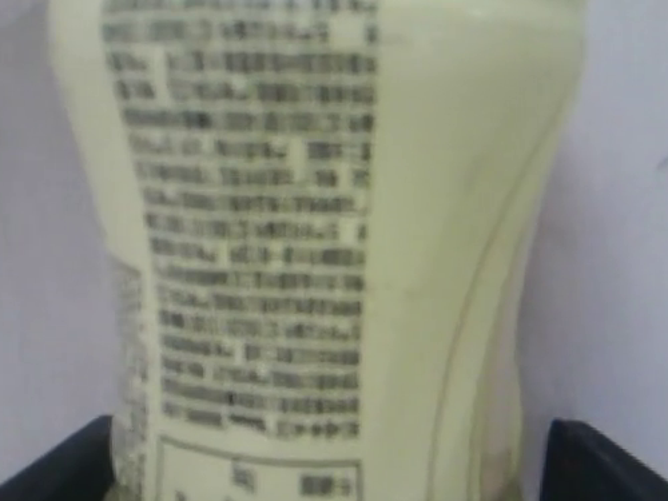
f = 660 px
To point straight at the yellow bottle at (319, 322), the robot's hand shifts in its camera picture up.
The picture puts the yellow bottle at (319, 322) at a depth of 6.3 cm.
The horizontal offset in the image from the tool tip to the yellow bottle at (319, 322) is 0.4 cm to the left.
